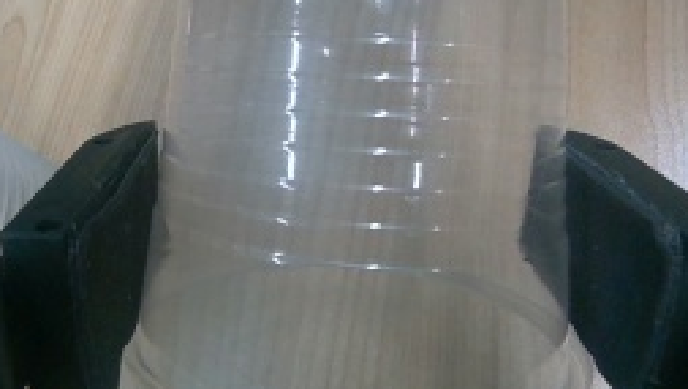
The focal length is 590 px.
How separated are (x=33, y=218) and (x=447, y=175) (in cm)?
6.1

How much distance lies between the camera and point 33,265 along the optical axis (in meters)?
0.067

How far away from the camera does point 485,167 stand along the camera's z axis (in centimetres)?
9.8

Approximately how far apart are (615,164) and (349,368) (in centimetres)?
8.1

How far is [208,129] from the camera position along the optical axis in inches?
3.77

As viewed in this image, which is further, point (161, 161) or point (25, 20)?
point (25, 20)

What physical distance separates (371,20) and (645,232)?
1.86 inches

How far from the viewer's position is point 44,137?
206 mm

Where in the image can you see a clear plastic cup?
(368, 25)

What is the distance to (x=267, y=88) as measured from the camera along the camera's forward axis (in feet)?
0.303

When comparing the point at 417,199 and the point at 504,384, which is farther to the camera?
the point at 504,384

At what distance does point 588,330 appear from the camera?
0.307 ft

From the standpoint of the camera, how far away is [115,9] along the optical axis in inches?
8.67

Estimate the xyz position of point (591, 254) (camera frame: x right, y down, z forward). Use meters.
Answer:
(0.036, 0.009, 0.092)

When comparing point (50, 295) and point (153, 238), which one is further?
point (153, 238)

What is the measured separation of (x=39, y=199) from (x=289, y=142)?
0.038 m

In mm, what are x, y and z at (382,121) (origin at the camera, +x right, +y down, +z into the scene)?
(6, -12, 93)

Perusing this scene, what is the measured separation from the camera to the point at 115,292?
0.269 feet
